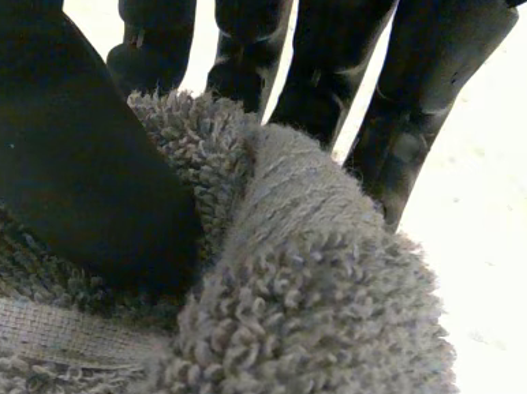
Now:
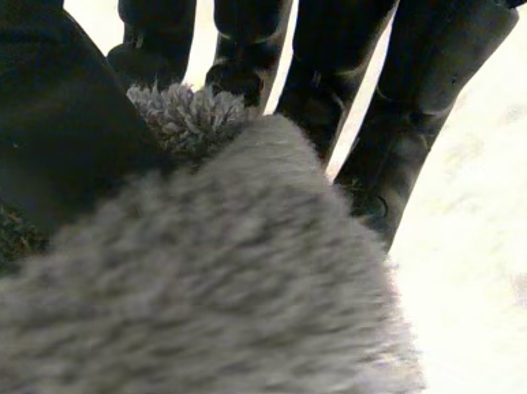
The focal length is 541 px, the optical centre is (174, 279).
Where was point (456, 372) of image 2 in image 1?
[514, 317]
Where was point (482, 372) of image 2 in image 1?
out of view
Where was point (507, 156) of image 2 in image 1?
[491, 92]
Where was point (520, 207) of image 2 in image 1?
[521, 136]
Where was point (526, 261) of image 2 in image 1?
out of view
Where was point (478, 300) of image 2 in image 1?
[511, 237]
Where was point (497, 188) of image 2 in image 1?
[492, 125]
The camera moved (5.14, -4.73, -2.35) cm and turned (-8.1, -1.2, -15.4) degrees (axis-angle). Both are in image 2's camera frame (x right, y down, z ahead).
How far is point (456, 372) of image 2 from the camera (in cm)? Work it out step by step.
Same point in image 1: (514, 317)
Lens distortion: small
Corrected for the turn = (514, 317) rotated by (8.1, 1.2, 15.4) degrees = (514, 332)
Shift in x = 514 - 456 = 58 px
Pixels from centre = 514 - 174 = 340 px
Depth = (focal length * move right - pixels from centre * move ahead) / shift = (541 * 5.14 - 340 * (-2.35)) / 58 = (2780.74 - (-799)) / 58 = 3579.74 / 58 = 61.7 cm
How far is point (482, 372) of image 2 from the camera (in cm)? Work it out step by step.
Same point in image 1: out of view, so can't triangulate
Depth by eye: about 59.4 cm
